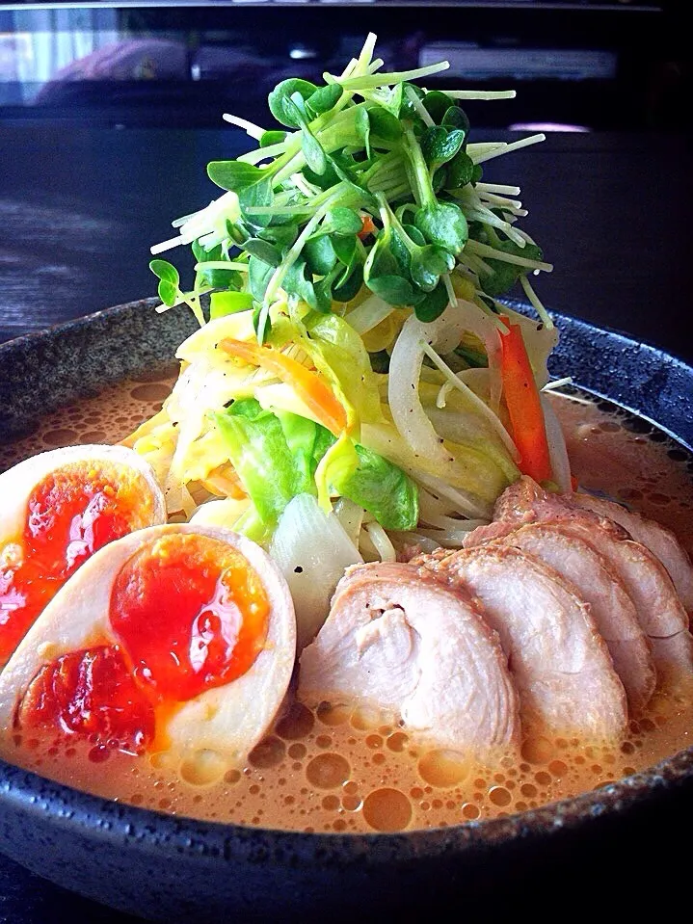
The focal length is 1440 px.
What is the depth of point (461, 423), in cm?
27.4
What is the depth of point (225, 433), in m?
0.27
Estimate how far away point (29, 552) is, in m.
0.26
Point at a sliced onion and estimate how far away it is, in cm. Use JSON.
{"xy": [311, 560], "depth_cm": 25.8}
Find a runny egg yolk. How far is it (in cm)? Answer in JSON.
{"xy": [155, 645], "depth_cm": 24.2}
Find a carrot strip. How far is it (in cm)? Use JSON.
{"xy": [523, 405], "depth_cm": 27.8}
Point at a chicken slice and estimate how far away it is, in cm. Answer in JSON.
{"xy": [413, 659], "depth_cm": 24.3}
